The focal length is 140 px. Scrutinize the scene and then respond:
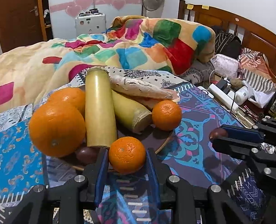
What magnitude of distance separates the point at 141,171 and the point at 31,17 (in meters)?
2.637

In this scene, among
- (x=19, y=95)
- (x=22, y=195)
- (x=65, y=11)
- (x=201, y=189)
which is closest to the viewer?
(x=201, y=189)

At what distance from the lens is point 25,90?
1.104ft

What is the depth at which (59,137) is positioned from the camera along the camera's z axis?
114mm

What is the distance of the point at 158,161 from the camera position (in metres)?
0.096

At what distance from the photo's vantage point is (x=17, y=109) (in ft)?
0.936

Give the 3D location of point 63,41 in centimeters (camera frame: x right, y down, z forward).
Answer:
(-44.8, -43.5, 69.2)

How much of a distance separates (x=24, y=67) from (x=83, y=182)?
58.8 cm

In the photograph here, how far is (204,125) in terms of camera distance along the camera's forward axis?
0.209 metres

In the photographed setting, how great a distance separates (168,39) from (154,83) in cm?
45.3

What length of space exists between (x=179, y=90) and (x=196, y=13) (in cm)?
141.6

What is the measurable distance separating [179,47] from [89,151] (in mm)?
584

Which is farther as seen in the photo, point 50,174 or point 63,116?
point 50,174

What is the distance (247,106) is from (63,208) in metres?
0.827

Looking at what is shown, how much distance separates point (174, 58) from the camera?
55.4 cm

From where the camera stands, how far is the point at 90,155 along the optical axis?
0.133 m

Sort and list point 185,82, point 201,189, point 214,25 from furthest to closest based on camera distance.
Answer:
1. point 214,25
2. point 185,82
3. point 201,189

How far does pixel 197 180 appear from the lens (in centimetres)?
14.2

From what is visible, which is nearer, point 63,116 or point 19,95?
point 63,116

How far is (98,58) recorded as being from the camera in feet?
1.591

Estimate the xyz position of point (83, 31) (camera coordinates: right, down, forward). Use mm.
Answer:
(-600, -928, 1325)

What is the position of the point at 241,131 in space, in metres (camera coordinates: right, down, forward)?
(0.115, 0.020, 0.124)

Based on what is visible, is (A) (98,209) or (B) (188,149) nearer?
(A) (98,209)
